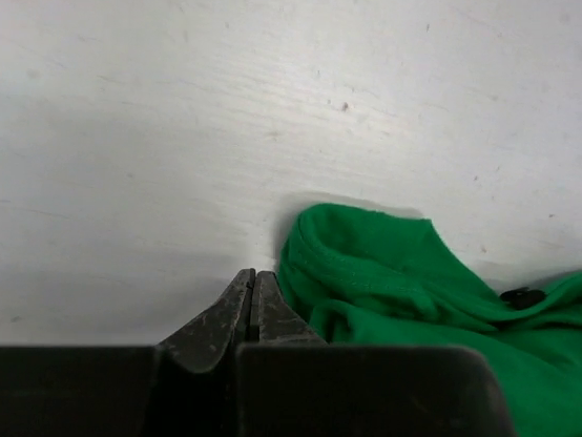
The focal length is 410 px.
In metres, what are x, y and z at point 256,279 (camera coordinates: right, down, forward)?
(-0.011, 0.020, 0.132)

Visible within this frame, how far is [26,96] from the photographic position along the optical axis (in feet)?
0.462

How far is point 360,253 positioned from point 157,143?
0.092 m

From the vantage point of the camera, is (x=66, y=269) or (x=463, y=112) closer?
(x=66, y=269)

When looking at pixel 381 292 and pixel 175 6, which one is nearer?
pixel 175 6

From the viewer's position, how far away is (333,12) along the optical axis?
0.160 metres

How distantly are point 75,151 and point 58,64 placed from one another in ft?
0.099

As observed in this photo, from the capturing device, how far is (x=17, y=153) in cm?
14.3

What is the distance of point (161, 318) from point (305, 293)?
6.1 centimetres

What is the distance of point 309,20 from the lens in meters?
0.158

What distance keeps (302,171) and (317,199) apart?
1.3cm

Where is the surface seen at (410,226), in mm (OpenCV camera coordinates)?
(50, 3, 177)

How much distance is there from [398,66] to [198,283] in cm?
12.0

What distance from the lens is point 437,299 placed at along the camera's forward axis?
0.178 m

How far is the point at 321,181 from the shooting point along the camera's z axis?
17.2 centimetres

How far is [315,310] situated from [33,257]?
111mm

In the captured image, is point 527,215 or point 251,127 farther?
point 527,215

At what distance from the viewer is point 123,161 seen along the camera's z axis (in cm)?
15.2

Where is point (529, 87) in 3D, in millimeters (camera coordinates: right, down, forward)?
(104, -57, 186)

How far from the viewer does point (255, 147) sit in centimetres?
16.3

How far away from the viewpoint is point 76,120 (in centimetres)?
14.6
